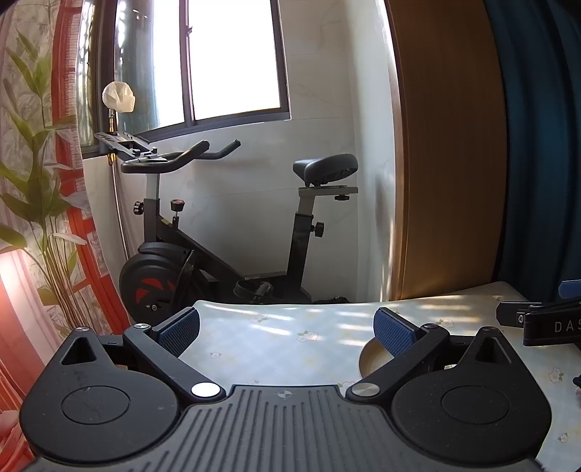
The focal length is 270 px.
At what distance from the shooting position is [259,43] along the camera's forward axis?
1.046m

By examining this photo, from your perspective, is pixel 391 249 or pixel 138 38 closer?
pixel 391 249

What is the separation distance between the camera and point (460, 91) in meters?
0.453

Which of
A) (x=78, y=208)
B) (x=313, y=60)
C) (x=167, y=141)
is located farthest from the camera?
(x=167, y=141)

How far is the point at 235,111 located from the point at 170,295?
91.1 cm

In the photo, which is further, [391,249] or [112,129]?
[112,129]

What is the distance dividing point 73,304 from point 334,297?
1155mm

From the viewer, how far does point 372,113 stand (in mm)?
767

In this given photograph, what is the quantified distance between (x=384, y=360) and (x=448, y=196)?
1.308 feet

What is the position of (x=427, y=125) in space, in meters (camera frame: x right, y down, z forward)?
(0.310, -0.261, 0.495)

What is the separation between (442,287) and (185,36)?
155.1cm

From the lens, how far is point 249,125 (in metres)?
1.087

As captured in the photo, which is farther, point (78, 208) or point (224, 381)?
point (78, 208)

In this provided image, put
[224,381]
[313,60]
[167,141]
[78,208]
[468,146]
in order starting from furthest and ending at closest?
[167,141]
[313,60]
[78,208]
[468,146]
[224,381]

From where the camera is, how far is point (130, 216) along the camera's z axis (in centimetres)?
122.3

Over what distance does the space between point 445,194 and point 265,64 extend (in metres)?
1.040

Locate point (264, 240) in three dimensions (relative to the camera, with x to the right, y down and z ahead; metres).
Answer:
(-0.103, -0.016, 1.271)

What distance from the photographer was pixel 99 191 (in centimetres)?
105.8

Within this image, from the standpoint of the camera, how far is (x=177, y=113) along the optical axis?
47.32 inches

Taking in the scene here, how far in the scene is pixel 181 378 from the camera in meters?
0.064

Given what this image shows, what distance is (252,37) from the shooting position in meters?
1.031

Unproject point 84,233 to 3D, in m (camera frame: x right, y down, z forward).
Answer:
(-0.600, -0.031, 0.644)

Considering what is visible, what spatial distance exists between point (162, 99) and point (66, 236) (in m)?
0.955
